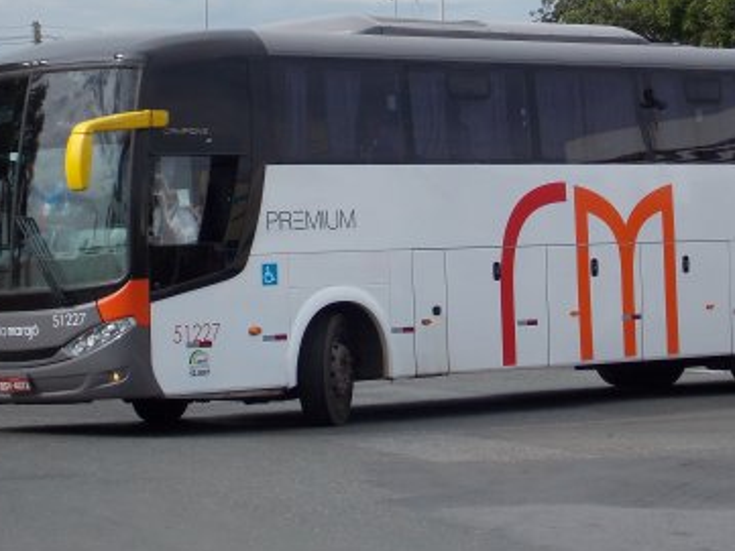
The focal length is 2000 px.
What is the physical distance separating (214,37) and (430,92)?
2.51 meters

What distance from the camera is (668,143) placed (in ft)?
71.3

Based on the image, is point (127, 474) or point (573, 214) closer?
point (127, 474)

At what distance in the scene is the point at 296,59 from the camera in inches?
728

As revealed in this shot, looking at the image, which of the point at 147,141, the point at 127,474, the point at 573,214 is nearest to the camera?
the point at 127,474

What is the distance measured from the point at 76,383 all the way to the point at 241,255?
193 cm

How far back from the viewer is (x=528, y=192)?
20.4 metres

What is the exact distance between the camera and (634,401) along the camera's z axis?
21.9m

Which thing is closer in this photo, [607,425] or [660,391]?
[607,425]

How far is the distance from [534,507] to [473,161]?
24.8 ft

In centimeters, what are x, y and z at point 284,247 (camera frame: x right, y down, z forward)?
(-77, -26, 1833)

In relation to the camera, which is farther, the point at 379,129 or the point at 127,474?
the point at 379,129

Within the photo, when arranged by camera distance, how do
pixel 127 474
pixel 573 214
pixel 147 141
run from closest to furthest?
pixel 127 474 → pixel 147 141 → pixel 573 214

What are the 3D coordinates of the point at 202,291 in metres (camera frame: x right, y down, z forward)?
(-1.46, 0.14, 17.71)

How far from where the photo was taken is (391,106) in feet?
63.1

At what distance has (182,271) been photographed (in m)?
17.6

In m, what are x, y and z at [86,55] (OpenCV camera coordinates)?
(-2.50, -1.96, 17.74)

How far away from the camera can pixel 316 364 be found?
60.4 ft

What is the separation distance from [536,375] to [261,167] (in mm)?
10695

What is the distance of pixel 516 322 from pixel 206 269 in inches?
152

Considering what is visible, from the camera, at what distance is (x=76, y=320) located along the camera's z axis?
1725cm

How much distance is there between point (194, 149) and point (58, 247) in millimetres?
1477

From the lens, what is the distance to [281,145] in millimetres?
18324
